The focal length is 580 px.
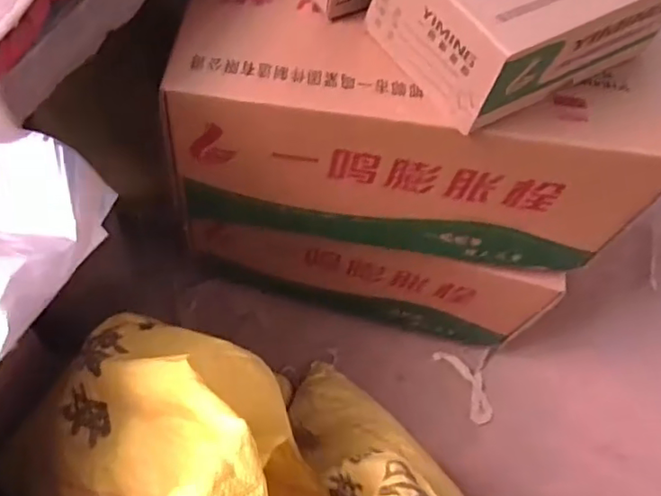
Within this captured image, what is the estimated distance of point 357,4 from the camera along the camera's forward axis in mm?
467

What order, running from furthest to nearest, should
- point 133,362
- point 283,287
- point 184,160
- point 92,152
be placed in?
point 283,287 → point 92,152 → point 184,160 → point 133,362

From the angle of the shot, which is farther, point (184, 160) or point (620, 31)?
point (184, 160)

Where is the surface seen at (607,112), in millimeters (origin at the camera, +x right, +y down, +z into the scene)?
(200, -100, 465)

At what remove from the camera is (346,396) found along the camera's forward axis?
69.3cm

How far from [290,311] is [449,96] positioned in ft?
1.249

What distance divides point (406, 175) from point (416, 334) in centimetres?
29.6

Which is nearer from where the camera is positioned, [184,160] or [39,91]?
[39,91]

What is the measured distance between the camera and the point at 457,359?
739 millimetres

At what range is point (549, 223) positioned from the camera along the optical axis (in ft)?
1.729

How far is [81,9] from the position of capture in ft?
1.221

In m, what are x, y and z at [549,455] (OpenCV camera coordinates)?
(0.244, 0.236, 0.714)

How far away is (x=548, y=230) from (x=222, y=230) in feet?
1.038

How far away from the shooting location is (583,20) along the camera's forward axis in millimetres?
395

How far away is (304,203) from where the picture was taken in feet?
1.741

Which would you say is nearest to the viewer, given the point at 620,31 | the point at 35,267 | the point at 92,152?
the point at 35,267

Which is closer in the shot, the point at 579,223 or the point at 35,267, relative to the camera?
the point at 35,267

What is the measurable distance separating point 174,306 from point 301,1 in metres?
0.402

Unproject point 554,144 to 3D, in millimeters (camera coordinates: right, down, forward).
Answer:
(161, -77, 458)

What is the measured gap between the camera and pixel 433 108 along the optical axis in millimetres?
443

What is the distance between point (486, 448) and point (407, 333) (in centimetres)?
15.4

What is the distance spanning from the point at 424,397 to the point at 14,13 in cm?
58.2

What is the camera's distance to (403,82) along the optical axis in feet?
1.482
